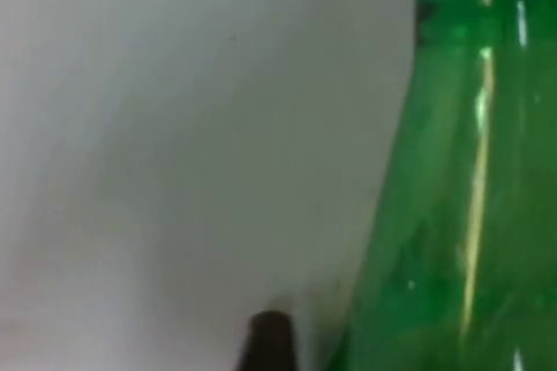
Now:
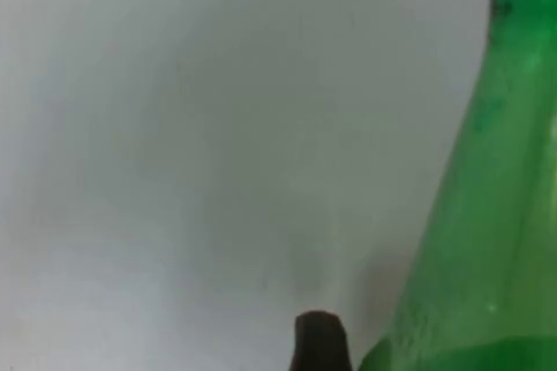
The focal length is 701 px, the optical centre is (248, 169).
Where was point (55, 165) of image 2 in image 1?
[95, 166]
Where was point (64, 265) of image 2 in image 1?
[108, 277]
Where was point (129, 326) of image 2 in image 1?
[183, 343]
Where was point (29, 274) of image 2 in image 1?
[70, 289]
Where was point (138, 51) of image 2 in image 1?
[184, 32]
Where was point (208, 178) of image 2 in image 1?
[266, 175]
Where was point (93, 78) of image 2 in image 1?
[134, 66]
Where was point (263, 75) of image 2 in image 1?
[328, 54]
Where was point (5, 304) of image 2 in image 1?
[45, 322]
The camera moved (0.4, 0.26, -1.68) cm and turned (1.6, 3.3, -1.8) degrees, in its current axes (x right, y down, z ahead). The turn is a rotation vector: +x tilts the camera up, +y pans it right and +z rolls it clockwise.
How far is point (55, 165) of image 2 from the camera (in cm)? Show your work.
Match in image 1: (95, 166)
Lens distortion: small
Without the rotation = (95, 166) rotated by (-1.6, -3.3, 1.8) degrees = (52, 180)
Disparity in y = 180 − 165 = 15 px
Pixels from centre = 180 − 169 = 11 px
Depth = (focal length × move down − pixels from centre × move ahead) ÷ disparity = (701 × 0.26 − 11 × (-1.68)) ÷ 15 = (182.26 − (-18.48)) ÷ 15 = 200.74 ÷ 15 = 13.4 cm
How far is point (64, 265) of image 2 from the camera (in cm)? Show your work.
Match in image 1: (108, 277)
Lens distortion: small
Without the rotation = (108, 277) rotated by (-1.6, -3.3, 1.8) degrees = (61, 294)
Disparity in y = 294 − 265 = 29 px
Pixels from centre = 294 − 169 = 125 px
Depth = (focal length × move down − pixels from centre × move ahead) ÷ disparity = (701 × 0.26 − 125 × (-1.68)) ÷ 29 = (182.26 − (-210)) ÷ 29 = 392.26 ÷ 29 = 13.5 cm
